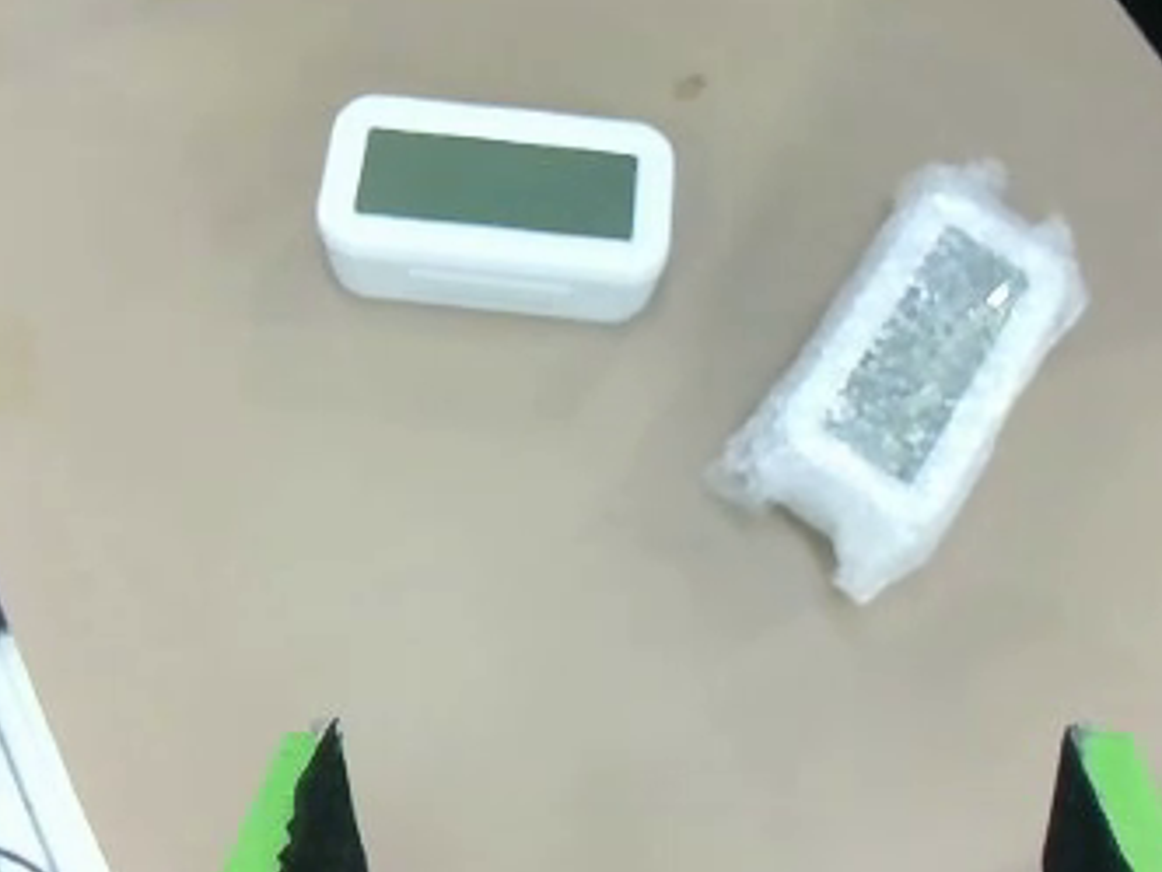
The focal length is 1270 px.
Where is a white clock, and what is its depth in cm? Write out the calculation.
Position in the image: (498, 204)
Edges: (319, 189), (671, 227)
Size in the image = √((671 - 319)² + (227 - 189)²) = 354 px
Actual size ≈ 13.7 cm
Depth = focal length · actual size / size in the image = 1270 · 13.7 / 354 = 49.1 cm
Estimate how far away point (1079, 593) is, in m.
0.50
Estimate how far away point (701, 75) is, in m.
0.57
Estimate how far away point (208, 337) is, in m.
0.50
